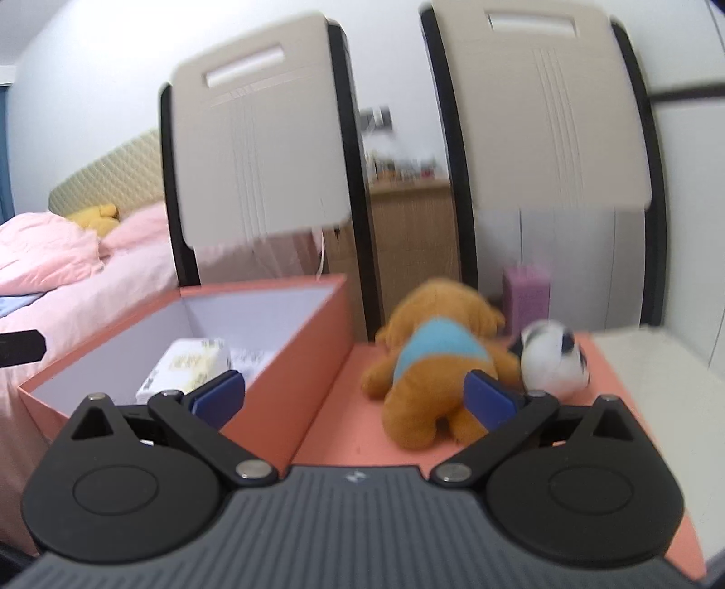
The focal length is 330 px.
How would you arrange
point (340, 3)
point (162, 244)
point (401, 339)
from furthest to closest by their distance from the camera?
point (340, 3), point (162, 244), point (401, 339)

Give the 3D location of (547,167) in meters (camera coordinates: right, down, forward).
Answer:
(0.248, -0.160, 0.359)

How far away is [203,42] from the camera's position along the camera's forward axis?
1125 mm

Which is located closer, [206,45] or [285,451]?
[285,451]

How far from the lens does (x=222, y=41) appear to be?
1.116 meters

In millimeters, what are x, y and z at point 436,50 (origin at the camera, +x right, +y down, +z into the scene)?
(108, -311, 345)

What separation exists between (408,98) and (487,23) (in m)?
0.883

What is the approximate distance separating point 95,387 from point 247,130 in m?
0.416

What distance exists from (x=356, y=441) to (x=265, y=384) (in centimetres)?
9.4

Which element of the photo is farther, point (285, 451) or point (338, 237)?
point (338, 237)

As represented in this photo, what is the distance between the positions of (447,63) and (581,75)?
0.646 feet

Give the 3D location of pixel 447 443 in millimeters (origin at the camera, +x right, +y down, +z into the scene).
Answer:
(74, 118, 240)

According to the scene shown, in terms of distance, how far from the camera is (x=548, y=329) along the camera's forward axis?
0.256 metres

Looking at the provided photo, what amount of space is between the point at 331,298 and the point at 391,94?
42.74 inches

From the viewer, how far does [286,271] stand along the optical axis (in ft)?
2.983

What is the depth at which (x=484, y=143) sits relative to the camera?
0.369 meters

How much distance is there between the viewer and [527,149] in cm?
35.9

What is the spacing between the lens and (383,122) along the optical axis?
3.851ft

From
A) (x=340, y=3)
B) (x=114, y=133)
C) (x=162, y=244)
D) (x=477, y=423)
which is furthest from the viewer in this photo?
(x=114, y=133)

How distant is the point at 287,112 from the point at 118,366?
424mm

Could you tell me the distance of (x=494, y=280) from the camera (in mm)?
1302

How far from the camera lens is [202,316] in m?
0.521
